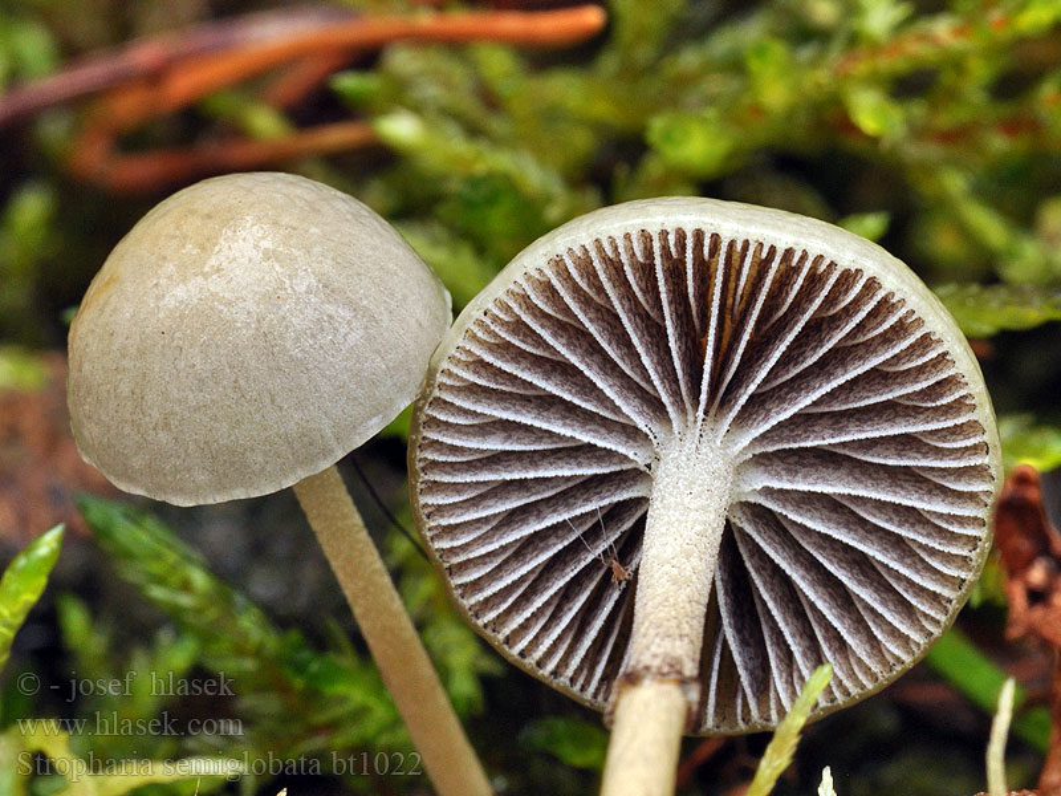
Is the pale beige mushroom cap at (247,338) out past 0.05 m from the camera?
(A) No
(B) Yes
(B) Yes
